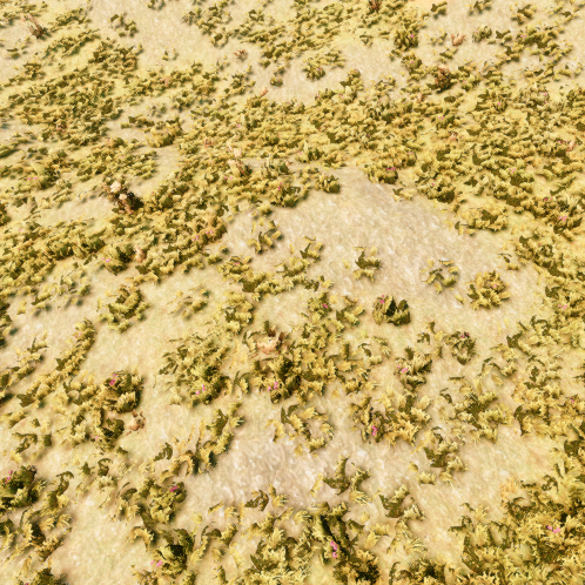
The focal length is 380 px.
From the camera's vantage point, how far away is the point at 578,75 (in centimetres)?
1010

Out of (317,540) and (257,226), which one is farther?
(257,226)

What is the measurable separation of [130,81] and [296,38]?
5.99m

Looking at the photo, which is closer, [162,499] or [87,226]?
[162,499]

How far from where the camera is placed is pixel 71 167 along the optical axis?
10883 mm

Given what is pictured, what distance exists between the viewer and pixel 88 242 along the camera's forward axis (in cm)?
810

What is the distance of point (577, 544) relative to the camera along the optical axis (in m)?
4.92

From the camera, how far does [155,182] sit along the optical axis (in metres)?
9.65

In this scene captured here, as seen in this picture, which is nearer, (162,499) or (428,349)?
(162,499)

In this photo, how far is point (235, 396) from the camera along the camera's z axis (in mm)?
6147

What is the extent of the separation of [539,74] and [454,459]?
37.0 ft

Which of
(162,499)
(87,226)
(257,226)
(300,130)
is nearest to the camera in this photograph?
(162,499)

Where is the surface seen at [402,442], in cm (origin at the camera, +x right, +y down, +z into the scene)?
(173, 232, 578)

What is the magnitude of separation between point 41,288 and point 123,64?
997cm

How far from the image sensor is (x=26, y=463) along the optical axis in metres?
6.28

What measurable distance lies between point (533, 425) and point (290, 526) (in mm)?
4095

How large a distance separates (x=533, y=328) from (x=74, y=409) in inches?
323

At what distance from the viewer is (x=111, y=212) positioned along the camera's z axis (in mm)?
9371

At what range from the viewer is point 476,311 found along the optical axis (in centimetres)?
692

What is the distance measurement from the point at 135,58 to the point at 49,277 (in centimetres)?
983

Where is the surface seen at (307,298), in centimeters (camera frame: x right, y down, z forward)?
(30, 11, 709)

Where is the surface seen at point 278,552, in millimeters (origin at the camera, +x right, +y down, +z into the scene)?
(-154, 3443, 5117)

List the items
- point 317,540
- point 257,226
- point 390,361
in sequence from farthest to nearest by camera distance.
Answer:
point 257,226, point 390,361, point 317,540
